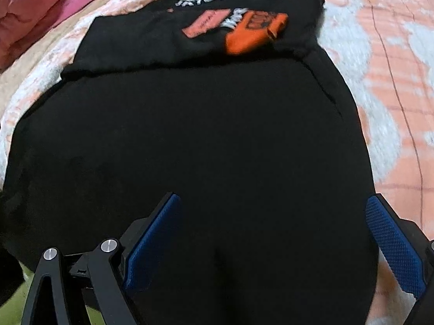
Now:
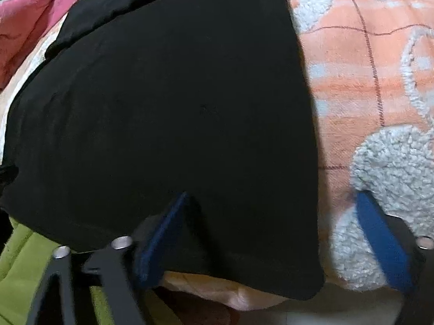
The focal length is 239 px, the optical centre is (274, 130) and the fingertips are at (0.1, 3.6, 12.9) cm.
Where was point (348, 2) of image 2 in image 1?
[411, 152]
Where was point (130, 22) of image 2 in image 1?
[177, 89]
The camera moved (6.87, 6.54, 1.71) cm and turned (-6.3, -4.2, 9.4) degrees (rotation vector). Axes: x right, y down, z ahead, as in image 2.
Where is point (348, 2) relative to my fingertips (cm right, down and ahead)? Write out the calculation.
In image 1: (411, 152)
Lens distortion: too large to triangulate
Depth ~ 13.8 cm
Right of the camera ~ 4.9 cm
Down from the camera ~ -8.6 cm
From the fingertips = (right, down, depth) - fingertips = (4.9, -8.6, 13.8) - (0.1, 3.6, 12.9) = (4.8, -12.2, 0.9) cm
Between the fingers? no
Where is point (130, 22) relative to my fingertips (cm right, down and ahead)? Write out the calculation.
In image 1: (177, 89)
Lens distortion: too large to triangulate
Depth ~ 19.2 cm
Right of the camera ~ -14.6 cm
Down from the camera ~ -11.0 cm
From the fingertips = (right, down, depth) - fingertips = (-14.6, -11.0, 19.2) - (0.1, 3.6, 12.9) = (-14.7, -14.6, 6.3) cm
Between the fingers? no
